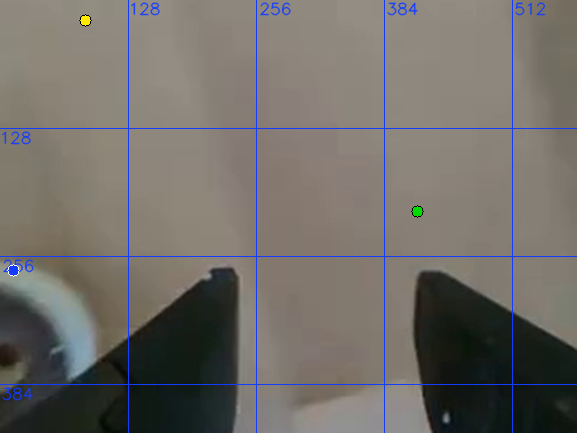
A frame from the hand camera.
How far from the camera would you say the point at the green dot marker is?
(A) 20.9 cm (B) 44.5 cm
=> (A)
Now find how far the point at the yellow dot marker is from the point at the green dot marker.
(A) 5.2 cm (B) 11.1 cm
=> (B)
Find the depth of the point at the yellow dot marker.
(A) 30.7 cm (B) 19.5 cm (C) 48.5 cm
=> (B)
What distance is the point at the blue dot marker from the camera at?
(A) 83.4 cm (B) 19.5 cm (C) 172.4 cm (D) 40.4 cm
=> (B)
